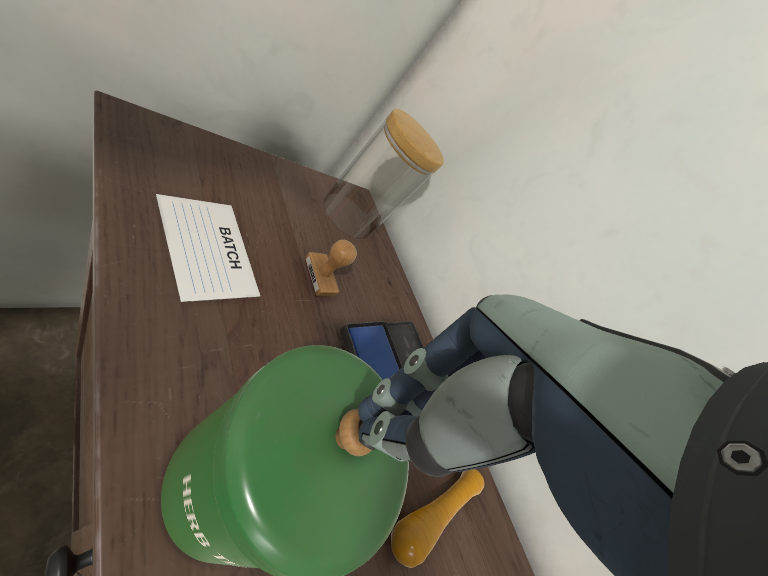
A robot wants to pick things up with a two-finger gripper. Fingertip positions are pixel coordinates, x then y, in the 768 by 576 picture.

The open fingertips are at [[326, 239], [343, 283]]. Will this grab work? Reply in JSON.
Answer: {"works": true}

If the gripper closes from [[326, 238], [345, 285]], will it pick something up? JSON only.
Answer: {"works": true}

